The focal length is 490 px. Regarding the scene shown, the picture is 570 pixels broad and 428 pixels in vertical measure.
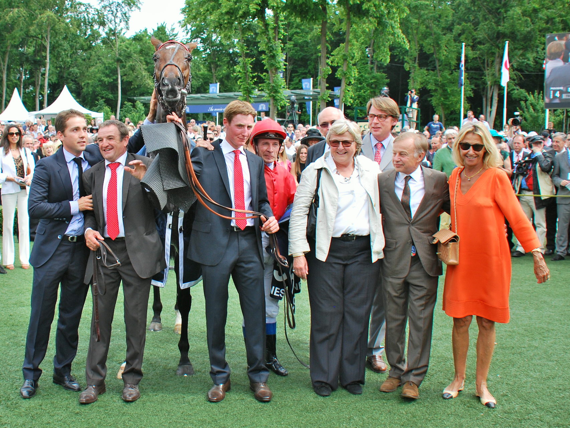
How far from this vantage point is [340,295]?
3.77 m

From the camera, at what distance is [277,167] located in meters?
4.14

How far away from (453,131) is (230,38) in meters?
13.5

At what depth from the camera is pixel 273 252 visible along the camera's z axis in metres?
3.89

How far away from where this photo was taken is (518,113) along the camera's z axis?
25344mm

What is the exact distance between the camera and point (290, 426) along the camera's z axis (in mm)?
3230

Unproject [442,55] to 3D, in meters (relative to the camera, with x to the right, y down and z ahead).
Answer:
(11.97, -12.03, 36.91)

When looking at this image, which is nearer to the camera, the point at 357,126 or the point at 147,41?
the point at 357,126

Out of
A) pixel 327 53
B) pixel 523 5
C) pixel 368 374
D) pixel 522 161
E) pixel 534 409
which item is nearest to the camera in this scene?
pixel 534 409

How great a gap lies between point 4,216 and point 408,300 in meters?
6.52

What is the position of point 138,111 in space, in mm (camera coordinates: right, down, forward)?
(-11646, -8104, 38531)

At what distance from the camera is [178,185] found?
133 inches

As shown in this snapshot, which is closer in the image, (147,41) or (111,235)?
(111,235)

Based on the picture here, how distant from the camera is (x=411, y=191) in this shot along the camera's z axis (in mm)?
3699

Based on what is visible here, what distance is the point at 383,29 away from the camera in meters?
22.2

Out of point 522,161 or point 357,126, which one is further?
point 522,161

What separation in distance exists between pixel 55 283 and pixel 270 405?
184 cm

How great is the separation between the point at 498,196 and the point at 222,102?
3391 cm

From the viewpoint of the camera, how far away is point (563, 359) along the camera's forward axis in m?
4.34

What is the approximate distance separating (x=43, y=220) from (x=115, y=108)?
5382 centimetres

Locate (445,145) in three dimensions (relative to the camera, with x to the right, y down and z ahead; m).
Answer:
(3.03, -1.29, 9.15)

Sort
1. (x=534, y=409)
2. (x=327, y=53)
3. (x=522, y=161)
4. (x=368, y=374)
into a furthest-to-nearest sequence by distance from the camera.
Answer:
(x=327, y=53) → (x=522, y=161) → (x=368, y=374) → (x=534, y=409)

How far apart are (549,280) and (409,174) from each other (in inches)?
185
